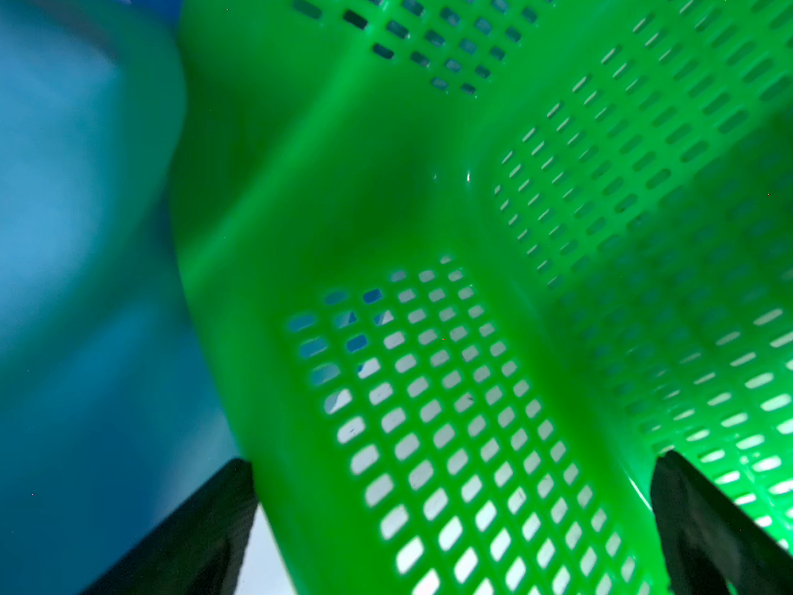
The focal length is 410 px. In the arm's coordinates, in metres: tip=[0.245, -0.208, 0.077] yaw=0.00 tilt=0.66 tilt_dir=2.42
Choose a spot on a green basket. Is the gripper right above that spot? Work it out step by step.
Green basket: at (597, 182)
Going straight down, the gripper lands at: (542, 373)
Error right in the picture ≈ 0.018 m
Error up in the picture ≈ 0.068 m
Picture right, in the arm's axes = (cos(yaw), sin(yaw)) = (cos(0.00), sin(0.00)) = (1.000, 0.000)
Picture up, in the arm's axes = (-sin(yaw), cos(yaw)) = (0.000, 1.000)
Move = error right * picture right + error up * picture up = 0.018 * (1.000, 0.000) + 0.068 * (0.000, 1.000) = (0.018, 0.068) m
Goal = tip + move = (0.245, -0.208) + (0.018, 0.068) = (0.263, -0.140) m
Length of the move = sqrt(0.018^2 + 0.068^2) = 0.070 m
Lined up (within 0.02 m)? 0.070 >= 0.02, so no
